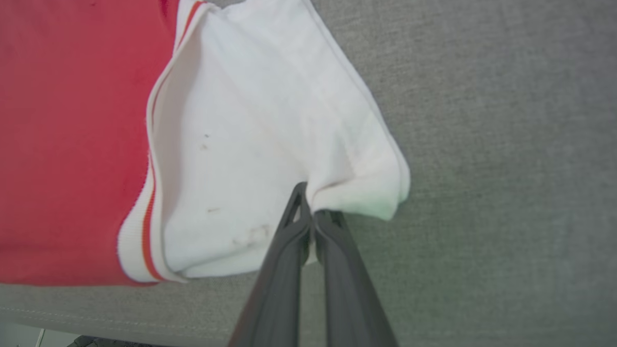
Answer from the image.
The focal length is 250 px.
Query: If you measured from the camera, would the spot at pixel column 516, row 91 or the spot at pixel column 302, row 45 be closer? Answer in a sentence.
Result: Pretty sure it's the spot at pixel column 516, row 91.
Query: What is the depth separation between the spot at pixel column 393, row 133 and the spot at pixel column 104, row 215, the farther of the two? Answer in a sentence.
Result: That's about 3.6 cm.
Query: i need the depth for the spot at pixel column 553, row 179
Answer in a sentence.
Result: It's 8.9 cm away.
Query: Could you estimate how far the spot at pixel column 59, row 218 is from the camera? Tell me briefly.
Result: Depth: 14.8 cm.
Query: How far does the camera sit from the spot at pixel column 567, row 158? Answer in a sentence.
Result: I'd say 8.9 cm.
